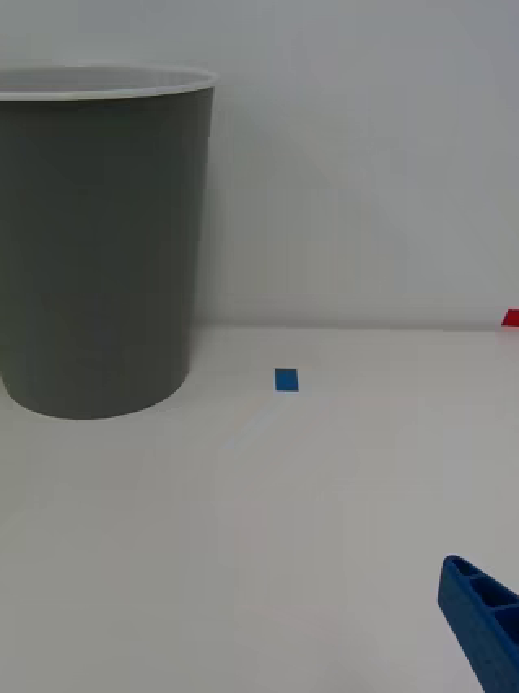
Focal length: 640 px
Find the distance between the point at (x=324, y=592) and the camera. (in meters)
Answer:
0.334 m
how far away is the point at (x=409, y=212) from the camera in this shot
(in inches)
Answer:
22.9 in
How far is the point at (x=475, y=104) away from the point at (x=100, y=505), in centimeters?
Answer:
42.0 cm
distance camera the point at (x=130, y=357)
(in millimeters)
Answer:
474 mm
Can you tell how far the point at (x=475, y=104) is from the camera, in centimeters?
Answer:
53.5 cm
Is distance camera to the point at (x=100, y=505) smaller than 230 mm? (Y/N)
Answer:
N
